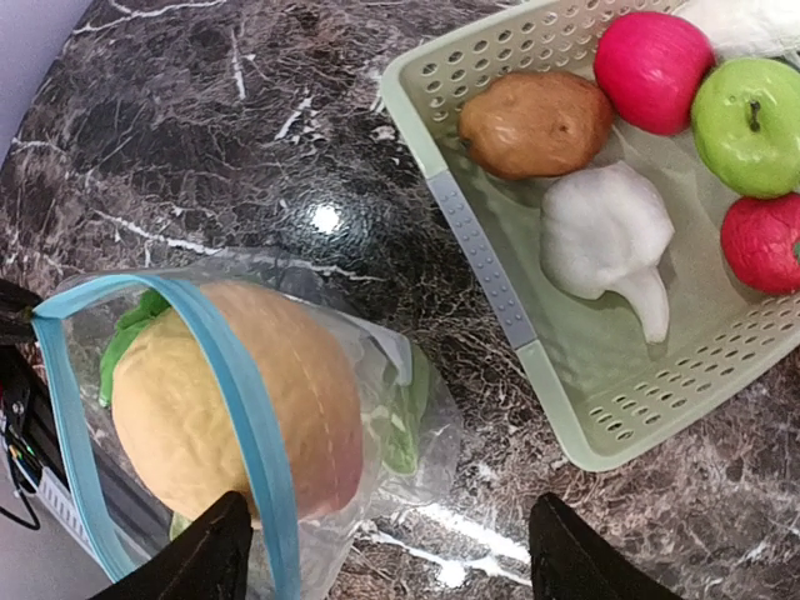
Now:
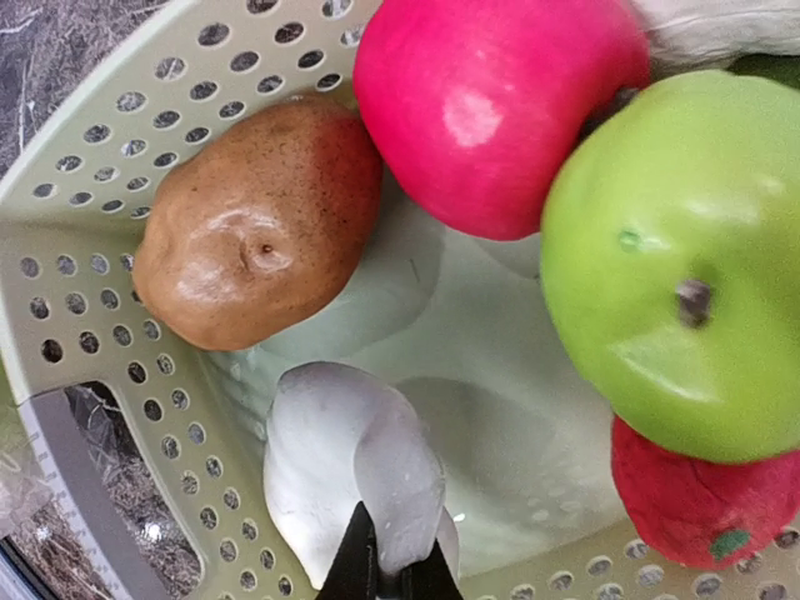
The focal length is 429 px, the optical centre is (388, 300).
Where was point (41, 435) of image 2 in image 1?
[459, 191]
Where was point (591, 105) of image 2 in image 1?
[702, 69]
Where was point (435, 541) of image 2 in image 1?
on the gripper
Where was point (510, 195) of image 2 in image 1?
[679, 100]
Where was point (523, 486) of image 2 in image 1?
[681, 286]
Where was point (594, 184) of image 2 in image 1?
[714, 88]
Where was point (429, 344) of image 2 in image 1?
hidden
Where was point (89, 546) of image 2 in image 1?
[491, 272]
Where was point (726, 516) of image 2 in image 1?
[793, 234]
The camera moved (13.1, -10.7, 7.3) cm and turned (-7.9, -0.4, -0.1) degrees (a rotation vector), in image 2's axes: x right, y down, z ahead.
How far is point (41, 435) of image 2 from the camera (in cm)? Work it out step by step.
Same point in image 1: (459, 191)
Lens distortion: too large to triangulate
Depth ≈ 9.1 cm
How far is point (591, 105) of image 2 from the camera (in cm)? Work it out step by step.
Same point in image 1: (702, 69)
Lens distortion: too large to triangulate
Depth ≈ 7.1 cm
